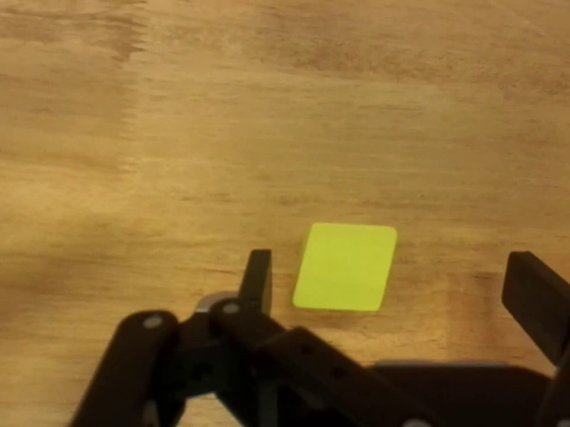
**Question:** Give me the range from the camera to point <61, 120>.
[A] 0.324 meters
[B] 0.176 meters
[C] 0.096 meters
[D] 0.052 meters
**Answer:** [B] 0.176 meters

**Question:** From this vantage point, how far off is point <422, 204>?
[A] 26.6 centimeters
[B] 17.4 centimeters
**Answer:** [B] 17.4 centimeters

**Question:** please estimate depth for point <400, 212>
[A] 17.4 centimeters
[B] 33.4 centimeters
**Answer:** [A] 17.4 centimeters

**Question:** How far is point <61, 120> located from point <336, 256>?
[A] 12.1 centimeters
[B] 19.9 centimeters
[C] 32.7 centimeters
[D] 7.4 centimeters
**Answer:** [A] 12.1 centimeters

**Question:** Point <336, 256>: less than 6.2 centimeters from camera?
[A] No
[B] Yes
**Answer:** [A] No

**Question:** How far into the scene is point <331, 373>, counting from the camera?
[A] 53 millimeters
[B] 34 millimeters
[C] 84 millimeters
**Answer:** [C] 84 millimeters

